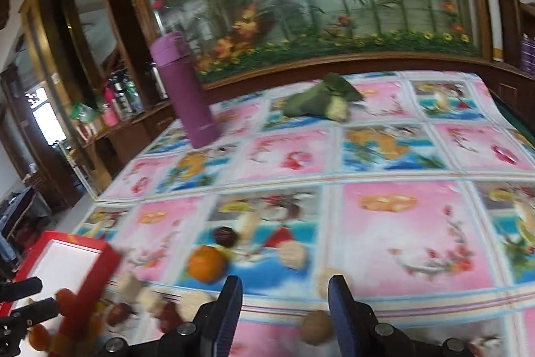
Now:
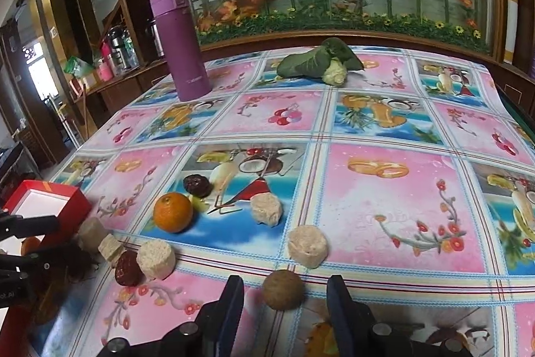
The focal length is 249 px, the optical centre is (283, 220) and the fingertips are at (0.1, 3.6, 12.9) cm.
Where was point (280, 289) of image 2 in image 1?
[314, 327]
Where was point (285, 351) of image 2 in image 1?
out of view
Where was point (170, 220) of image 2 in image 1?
[204, 270]
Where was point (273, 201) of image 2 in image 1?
[298, 247]
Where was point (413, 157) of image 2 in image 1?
[420, 187]
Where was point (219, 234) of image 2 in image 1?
[252, 280]
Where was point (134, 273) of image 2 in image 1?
[177, 322]
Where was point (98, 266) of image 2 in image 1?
[137, 316]
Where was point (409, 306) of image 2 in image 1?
[428, 328]
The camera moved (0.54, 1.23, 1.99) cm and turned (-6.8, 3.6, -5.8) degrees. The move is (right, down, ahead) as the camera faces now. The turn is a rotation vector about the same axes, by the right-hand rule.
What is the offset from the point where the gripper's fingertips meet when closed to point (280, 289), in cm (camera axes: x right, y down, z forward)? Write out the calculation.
Same point in image 1: (314, 327)
Lens distortion: small
Corrected for the turn = (314, 327) rotated by (6.8, -3.6, 5.8) degrees = (288, 295)
Disparity in x = 288 − 280 = 8 px, too small to triangulate
Depth ≈ 12.7 cm
Right of the camera = (x − centre x) × depth ÷ focal length = (280 − 283) × 12.7 ÷ 249 = -0.2 cm
Down from the camera = (y − centre y) × depth ÷ focal length = (289 − 220) × 12.7 ÷ 249 = 3.5 cm
Offset = (right, down, depth) − fingertips = (-0.2, 3.5, 12.7) − (0.1, 3.6, 12.9) = (-0.3, -0.1, -0.2) cm
Is that point where the fingertips would close? yes
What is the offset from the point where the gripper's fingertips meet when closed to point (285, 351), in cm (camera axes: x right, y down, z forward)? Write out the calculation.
Same point in image 1: out of view, so can't triangulate
Depth ≈ 11.7 cm
Right of the camera ≈ 0.1 cm
Down from the camera ≈ 6.8 cm
Offset = (right, down, depth) − fingertips = (0.1, 6.8, 11.7) − (0.1, 3.6, 12.9) = (0.0, 3.2, -1.2) cm
Is that point where the fingertips would close? no
